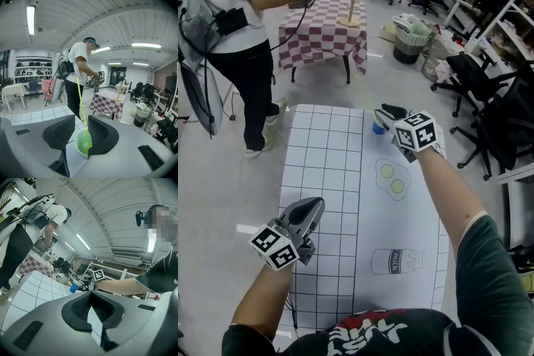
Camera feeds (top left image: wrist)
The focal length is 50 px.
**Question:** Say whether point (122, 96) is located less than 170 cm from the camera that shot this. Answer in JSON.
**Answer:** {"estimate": true}

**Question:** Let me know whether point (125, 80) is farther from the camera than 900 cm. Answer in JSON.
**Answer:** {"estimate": false}

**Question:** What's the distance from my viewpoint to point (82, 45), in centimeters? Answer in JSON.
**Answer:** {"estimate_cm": 53}

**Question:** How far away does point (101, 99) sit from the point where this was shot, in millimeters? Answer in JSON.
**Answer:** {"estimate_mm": 1080}

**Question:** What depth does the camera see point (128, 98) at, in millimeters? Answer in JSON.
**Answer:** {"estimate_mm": 3197}

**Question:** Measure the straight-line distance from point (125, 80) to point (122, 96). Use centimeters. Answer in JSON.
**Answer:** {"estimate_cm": 354}

